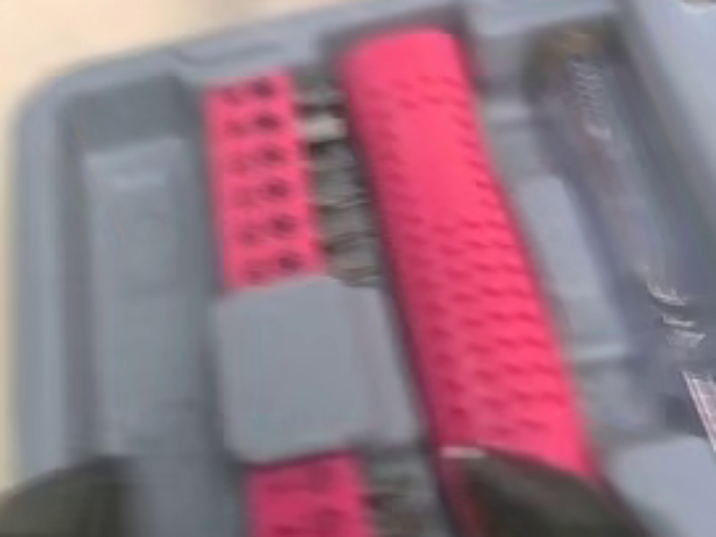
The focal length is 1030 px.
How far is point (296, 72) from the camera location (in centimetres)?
19.7

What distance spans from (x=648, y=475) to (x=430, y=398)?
32 millimetres

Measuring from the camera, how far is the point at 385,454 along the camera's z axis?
15.1 cm

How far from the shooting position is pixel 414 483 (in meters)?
0.148

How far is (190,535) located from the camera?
0.498 ft

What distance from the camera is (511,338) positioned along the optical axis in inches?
6.08

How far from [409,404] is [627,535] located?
7.7cm

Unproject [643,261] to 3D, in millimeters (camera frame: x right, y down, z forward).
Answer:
(45, -1, 173)

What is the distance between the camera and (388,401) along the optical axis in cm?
15.6

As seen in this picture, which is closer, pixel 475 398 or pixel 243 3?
pixel 475 398

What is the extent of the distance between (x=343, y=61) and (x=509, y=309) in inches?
2.51

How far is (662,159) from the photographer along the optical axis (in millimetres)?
183

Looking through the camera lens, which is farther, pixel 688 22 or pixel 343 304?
pixel 688 22

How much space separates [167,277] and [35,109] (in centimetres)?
4.4

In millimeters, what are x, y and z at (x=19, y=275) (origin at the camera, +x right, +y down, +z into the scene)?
(-59, 1, 178)

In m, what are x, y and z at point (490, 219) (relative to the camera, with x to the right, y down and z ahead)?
(0.020, -0.007, 0.169)

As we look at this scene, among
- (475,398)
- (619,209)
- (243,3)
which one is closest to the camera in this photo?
(475,398)

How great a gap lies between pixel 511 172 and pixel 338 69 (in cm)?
3.8

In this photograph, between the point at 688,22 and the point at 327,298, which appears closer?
the point at 327,298

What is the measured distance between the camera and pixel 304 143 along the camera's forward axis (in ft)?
0.613

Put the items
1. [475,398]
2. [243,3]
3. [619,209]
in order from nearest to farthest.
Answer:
[475,398]
[619,209]
[243,3]

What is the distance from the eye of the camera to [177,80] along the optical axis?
0.200 metres

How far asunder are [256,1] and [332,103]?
0.180 ft
